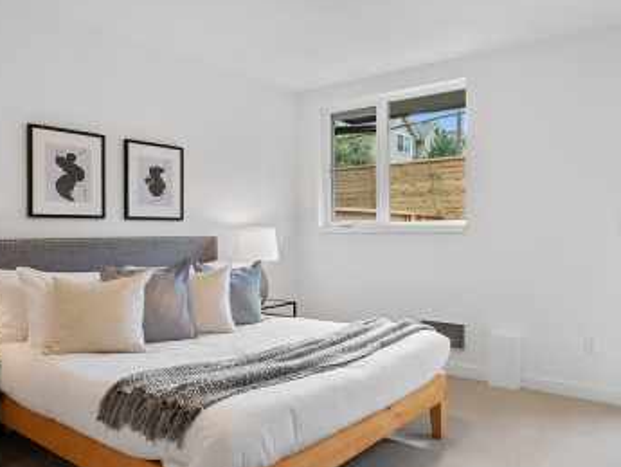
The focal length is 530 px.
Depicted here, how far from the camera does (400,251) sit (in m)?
4.49

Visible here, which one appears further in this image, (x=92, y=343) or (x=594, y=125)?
(x=594, y=125)

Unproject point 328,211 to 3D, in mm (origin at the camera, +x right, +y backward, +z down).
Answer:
(189, -5118, -210)

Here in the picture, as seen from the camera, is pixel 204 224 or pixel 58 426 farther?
pixel 204 224

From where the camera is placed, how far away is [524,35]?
11.5 ft

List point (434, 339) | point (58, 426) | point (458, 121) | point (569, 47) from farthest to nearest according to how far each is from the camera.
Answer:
point (458, 121), point (569, 47), point (434, 339), point (58, 426)

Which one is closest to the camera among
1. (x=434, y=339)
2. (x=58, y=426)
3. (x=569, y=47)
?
(x=58, y=426)

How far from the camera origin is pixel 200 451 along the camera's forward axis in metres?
1.75

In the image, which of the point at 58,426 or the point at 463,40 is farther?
the point at 463,40

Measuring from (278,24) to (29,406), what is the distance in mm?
2538

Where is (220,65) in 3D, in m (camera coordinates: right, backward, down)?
(-0.71, -4.38, -1.36)

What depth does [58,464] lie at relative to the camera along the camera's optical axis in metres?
2.89

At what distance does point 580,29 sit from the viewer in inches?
132

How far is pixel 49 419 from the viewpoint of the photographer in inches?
99.4

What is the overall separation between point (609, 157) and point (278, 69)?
2650mm

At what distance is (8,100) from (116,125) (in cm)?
66

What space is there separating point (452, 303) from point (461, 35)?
6.65 ft

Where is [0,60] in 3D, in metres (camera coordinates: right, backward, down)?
(-1.78, -3.30, -1.01)

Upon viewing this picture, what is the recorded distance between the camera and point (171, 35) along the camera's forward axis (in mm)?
3693

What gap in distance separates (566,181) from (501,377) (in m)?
1.50

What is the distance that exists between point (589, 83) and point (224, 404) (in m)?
3.12

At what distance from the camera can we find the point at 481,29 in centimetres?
343

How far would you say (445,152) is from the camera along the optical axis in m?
4.33
